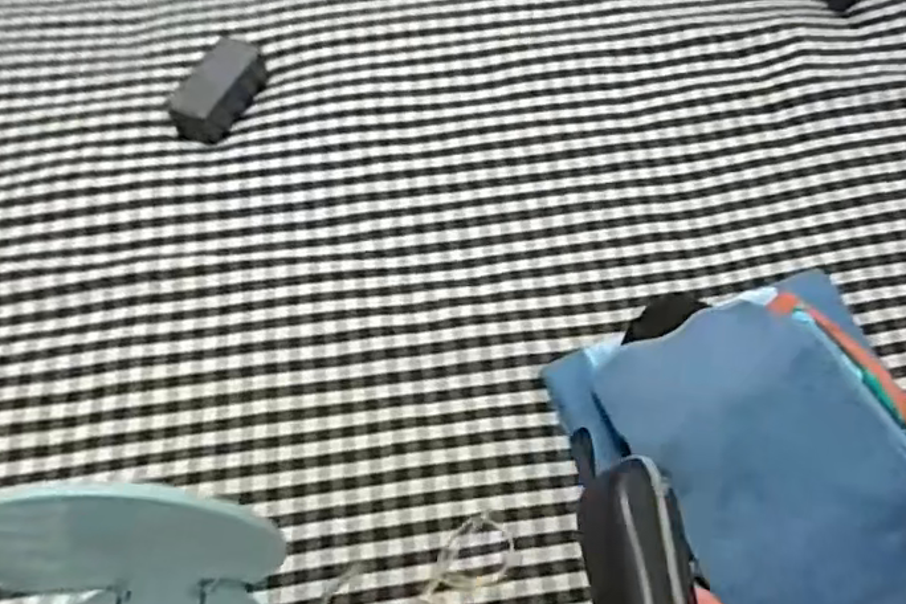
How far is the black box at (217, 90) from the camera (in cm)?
87.4
